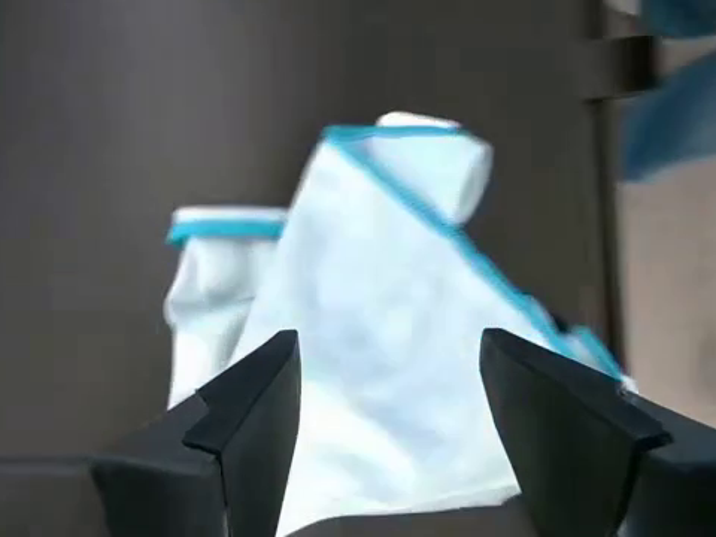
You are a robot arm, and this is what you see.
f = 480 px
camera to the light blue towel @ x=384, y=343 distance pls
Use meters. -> 0.191 meters
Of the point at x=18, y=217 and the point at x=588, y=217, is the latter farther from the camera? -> yes
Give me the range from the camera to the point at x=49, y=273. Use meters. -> 0.210 meters
